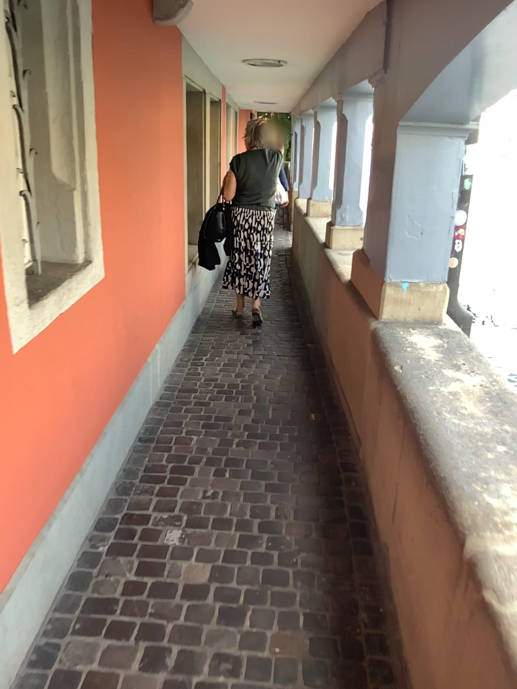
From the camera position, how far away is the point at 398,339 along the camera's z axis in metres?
2.43

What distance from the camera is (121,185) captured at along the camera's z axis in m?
2.64

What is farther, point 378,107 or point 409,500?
point 378,107

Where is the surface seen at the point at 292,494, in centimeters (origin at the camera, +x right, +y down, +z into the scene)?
(15, 65, 255)

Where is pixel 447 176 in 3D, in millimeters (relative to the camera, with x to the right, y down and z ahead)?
(829, -735, 2559)

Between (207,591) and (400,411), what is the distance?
0.89 meters

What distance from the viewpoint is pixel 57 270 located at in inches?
76.6

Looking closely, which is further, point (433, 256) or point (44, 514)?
point (433, 256)

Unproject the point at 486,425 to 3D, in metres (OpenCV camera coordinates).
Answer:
(0.67, 0.24, 1.73)

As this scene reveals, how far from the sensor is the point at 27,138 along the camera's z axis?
1.95 m

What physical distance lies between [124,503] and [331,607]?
0.96 meters

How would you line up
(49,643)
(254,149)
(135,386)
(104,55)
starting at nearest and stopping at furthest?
(49,643)
(104,55)
(135,386)
(254,149)

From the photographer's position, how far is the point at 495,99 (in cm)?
203

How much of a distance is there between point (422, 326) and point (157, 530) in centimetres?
144

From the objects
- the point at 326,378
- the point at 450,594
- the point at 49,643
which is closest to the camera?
the point at 450,594

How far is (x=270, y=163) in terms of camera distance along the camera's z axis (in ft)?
15.3

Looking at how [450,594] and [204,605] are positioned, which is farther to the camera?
[204,605]

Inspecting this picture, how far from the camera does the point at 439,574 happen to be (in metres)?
1.40

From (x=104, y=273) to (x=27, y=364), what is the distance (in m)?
0.83

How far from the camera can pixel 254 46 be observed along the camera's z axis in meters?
4.10

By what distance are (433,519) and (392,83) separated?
1.81m

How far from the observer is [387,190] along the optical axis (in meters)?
2.54

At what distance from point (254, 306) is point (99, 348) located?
259cm
